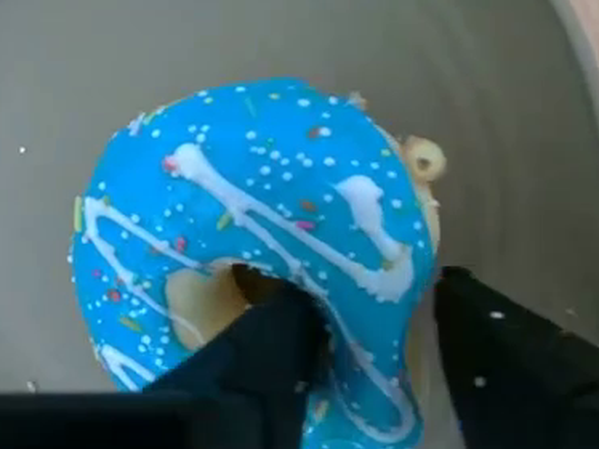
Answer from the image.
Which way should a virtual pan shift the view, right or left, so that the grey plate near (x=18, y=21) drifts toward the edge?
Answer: Right
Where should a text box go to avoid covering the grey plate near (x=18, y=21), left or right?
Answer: Right
